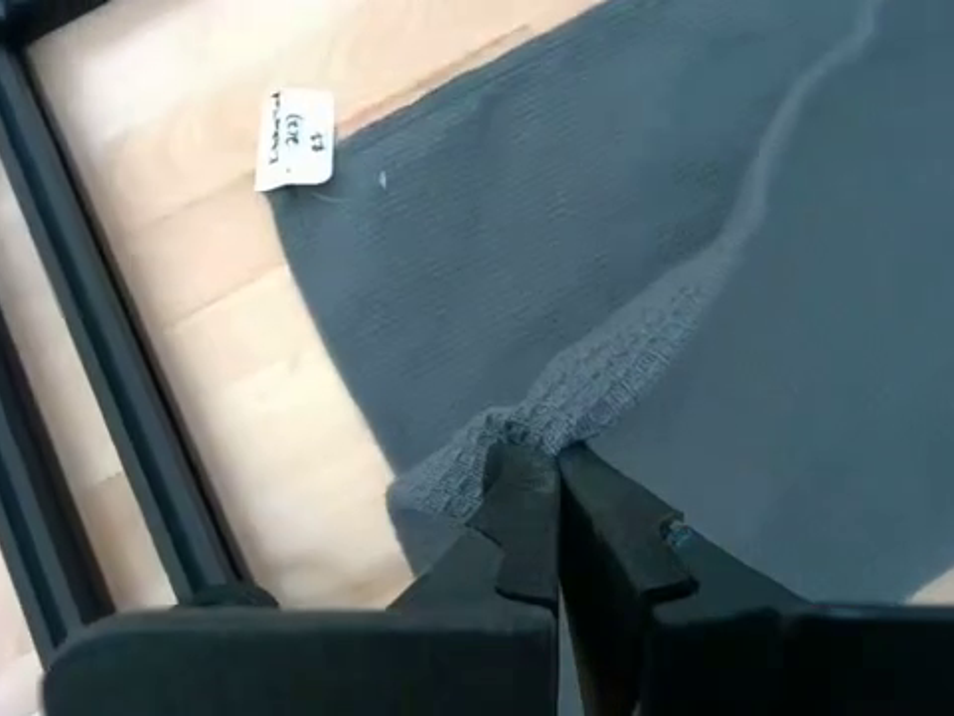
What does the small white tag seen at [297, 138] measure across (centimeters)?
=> Approx. 3.4 cm.
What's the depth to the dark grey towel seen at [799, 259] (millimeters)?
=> Approx. 254 mm.
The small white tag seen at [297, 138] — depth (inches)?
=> Approx. 11.1 in.
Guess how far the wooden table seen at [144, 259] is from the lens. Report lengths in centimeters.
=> Approx. 27.9 cm.
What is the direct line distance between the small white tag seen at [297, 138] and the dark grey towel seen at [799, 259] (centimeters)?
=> Approx. 21.7 cm.
